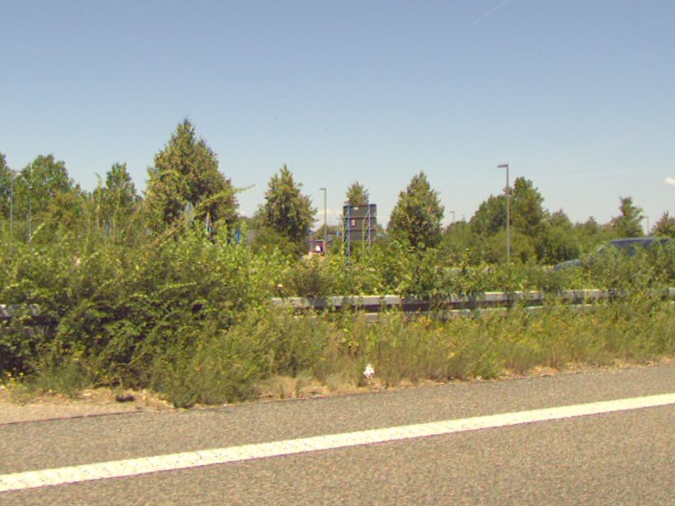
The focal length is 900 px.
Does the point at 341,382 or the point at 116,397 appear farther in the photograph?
the point at 341,382

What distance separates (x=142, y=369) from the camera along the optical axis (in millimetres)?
7757

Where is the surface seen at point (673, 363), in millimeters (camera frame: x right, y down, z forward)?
(3609, 1158, 10648)

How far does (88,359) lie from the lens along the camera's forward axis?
7.68 m

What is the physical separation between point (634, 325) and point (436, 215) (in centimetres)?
6182

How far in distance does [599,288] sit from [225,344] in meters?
6.73

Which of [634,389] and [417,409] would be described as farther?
[634,389]

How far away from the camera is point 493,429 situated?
6.88m

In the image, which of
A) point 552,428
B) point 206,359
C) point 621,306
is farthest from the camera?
point 621,306

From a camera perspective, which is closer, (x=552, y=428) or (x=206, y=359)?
(x=552, y=428)

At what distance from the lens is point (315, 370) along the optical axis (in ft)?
27.9

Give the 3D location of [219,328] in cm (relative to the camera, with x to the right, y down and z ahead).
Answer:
(-111, 67, 830)

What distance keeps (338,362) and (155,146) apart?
46891 millimetres

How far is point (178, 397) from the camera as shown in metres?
7.30

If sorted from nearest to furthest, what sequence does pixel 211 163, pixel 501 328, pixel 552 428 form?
1. pixel 552 428
2. pixel 501 328
3. pixel 211 163

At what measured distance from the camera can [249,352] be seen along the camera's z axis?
8.11 meters

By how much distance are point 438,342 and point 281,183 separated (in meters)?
48.4

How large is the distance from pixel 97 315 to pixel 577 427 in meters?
4.08

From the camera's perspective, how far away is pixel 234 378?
304 inches

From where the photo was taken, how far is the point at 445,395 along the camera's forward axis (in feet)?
26.9

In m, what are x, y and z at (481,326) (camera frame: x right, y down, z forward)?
(1.58, 0.80, 10.69)

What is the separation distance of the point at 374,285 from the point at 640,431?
3.38 meters

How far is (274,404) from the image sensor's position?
7.38 m
